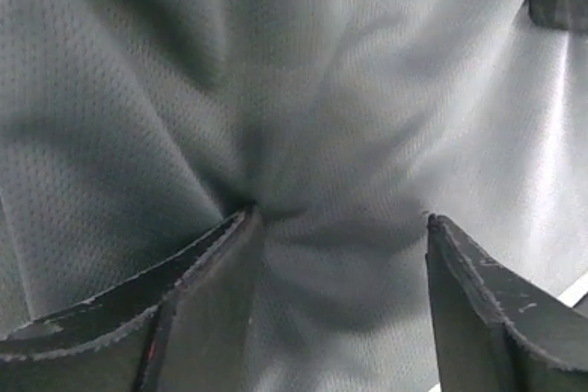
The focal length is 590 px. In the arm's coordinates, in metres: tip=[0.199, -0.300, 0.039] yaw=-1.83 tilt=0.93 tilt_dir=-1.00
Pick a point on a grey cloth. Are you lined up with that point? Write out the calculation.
Grey cloth: at (178, 6)
Where the gripper would land if lowered straight down: (321, 215)
Offset right in the picture ≈ -0.038 m
Offset up in the picture ≈ 0.054 m
Picture right, in the arm's axes = (cos(yaw), sin(yaw)) = (cos(-1.83), sin(-1.83)) = (-0.256, -0.967)
Picture up, in the arm's axes = (-sin(yaw), cos(yaw)) = (0.967, -0.256)
Move = offset right * picture right + offset up * picture up = -0.038 * (-0.256, -0.967) + 0.054 * (0.967, -0.256) = (0.062, 0.023) m
Target = tip + move = (0.199, -0.300) + (0.062, 0.023) = (0.261, -0.277) m
Length of the move = sqrt(0.062^2 + 0.023^2) = 0.066 m
Lined up (within 0.02 m)? 0.066 >= 0.02, so no
